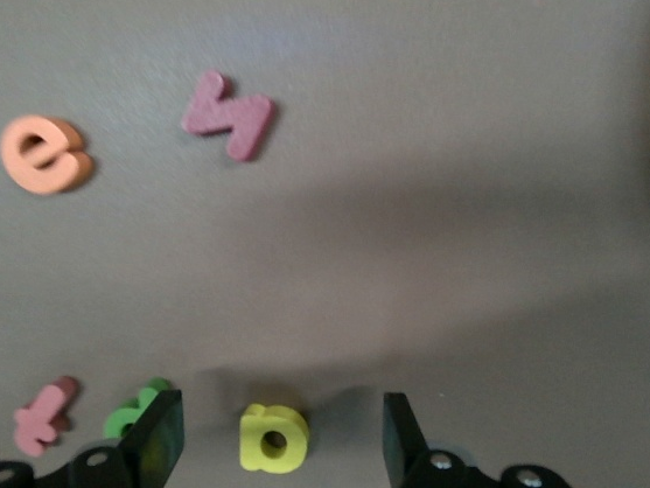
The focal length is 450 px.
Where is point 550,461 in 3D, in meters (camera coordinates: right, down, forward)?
(0.084, 0.082, 0.169)

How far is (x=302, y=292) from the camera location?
16.1 centimetres

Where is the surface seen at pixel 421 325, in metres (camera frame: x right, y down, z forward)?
(0.034, 0.029, 0.161)

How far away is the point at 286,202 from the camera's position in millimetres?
155

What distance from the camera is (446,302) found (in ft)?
0.522

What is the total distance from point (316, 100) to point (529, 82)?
0.222ft

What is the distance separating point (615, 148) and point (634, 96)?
0.016 m

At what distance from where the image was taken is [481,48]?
142mm

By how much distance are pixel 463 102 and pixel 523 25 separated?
2.8cm

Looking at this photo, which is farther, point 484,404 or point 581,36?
point 484,404

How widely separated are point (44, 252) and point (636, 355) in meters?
0.216

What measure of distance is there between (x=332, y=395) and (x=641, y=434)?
0.113 m

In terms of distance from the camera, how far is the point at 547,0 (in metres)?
0.139

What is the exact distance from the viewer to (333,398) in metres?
0.169

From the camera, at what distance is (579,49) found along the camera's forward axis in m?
0.141

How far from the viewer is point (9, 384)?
0.577 ft

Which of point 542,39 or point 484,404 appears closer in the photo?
point 542,39

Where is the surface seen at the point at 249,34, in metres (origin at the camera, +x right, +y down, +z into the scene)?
(-0.025, -0.068, 0.145)

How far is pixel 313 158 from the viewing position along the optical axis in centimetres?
15.2

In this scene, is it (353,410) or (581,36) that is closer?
(581,36)

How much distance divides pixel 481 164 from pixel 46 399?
0.180m
